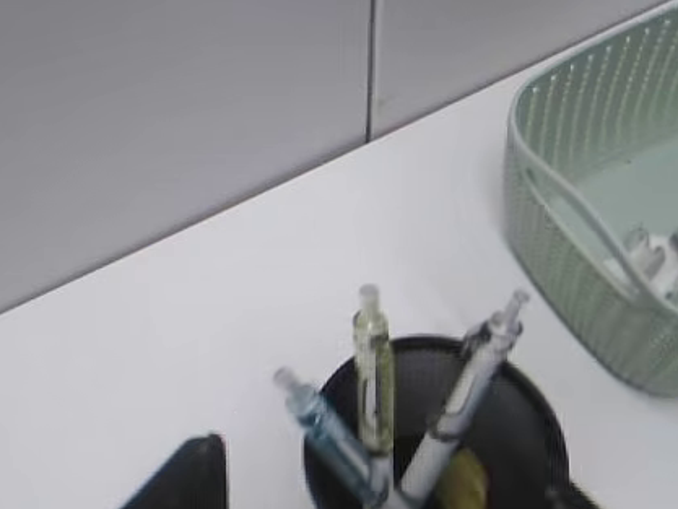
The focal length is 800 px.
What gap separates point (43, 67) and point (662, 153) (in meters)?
0.320

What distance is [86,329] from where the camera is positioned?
390 millimetres

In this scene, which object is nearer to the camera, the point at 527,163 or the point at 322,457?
the point at 322,457

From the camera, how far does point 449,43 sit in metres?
0.440

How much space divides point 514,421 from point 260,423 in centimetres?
13.4

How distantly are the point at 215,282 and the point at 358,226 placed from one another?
80 mm

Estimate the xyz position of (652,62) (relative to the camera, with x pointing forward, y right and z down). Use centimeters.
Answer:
(39.9, 15.4, -9.4)

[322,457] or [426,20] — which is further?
[426,20]

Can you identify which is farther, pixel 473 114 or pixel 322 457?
pixel 473 114

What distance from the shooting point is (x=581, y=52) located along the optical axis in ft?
1.197

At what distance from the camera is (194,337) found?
38.7cm

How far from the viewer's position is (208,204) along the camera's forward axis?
1.401 feet

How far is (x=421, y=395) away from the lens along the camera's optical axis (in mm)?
280

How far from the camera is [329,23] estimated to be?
0.378 m

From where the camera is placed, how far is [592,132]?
1.362 ft

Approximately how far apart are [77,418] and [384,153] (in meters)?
0.214

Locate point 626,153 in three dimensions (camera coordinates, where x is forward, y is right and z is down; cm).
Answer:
(43.9, 15.6, -5.5)
